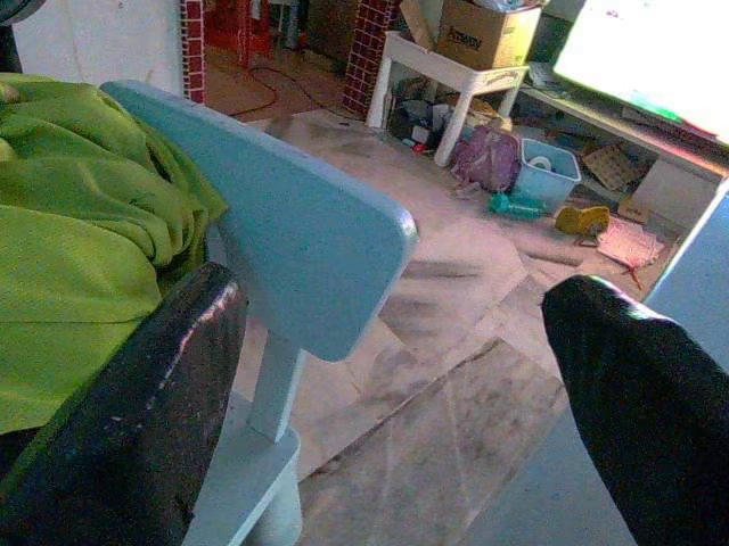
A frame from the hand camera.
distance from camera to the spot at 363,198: 0.38 m
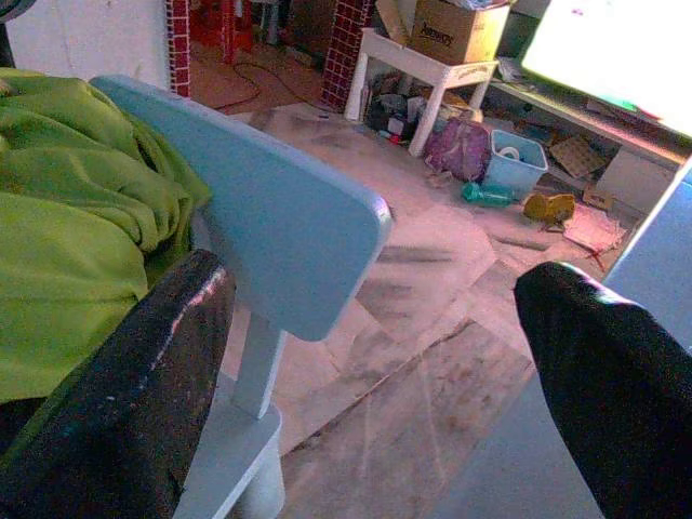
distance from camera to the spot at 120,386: 0.06 m
